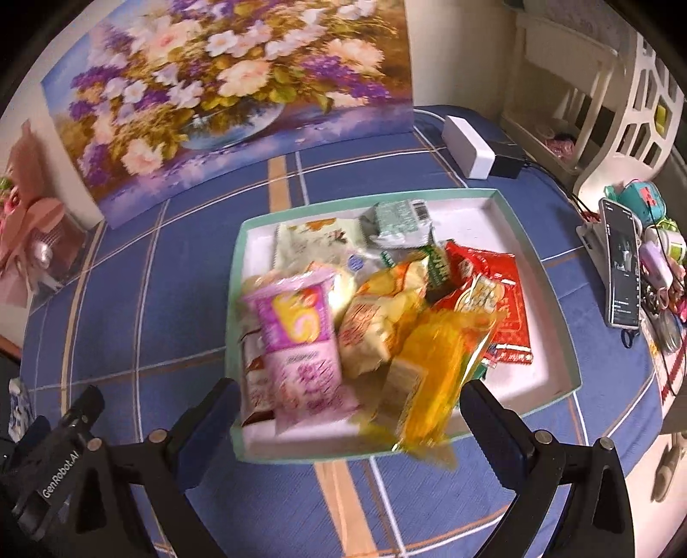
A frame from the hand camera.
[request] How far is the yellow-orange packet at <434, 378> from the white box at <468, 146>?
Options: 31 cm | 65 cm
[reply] 31 cm
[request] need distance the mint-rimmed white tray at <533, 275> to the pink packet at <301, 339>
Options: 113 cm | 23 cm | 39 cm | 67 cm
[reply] 23 cm
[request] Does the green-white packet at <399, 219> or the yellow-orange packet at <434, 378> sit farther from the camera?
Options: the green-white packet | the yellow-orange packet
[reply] the green-white packet
